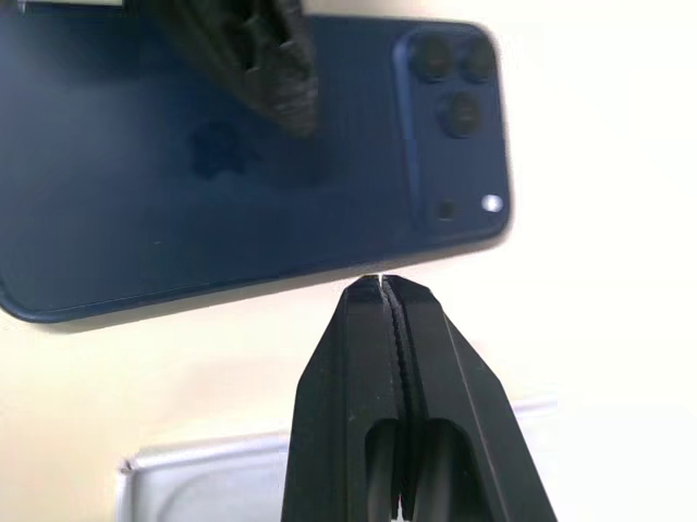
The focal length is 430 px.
Work out how far the spot at (x=485, y=176) is from the camera's viewpoint. Measure in m. -> approx. 0.173 m
Depth to the spot at (x=190, y=283), please. Measure in m. -> approx. 0.131 m
I'd like the distance from the camera to the spot at (x=181, y=308). Measure in m. -> approx. 0.137 m
